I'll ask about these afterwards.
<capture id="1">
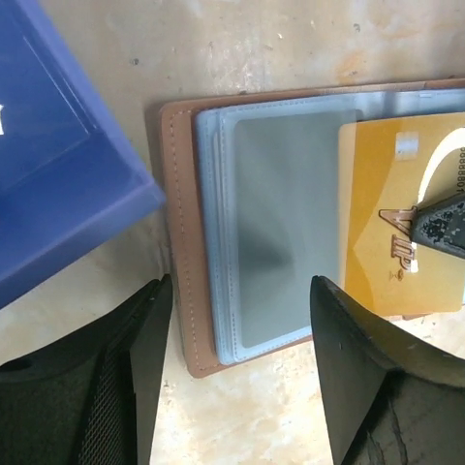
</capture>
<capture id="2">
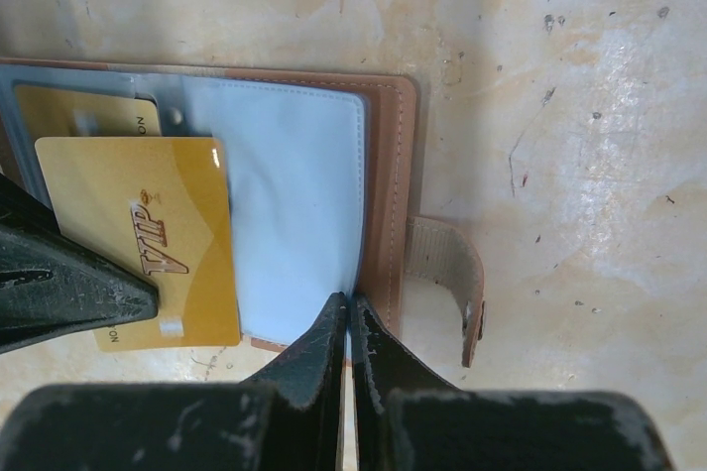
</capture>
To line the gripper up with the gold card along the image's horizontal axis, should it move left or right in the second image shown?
left
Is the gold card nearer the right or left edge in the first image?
right
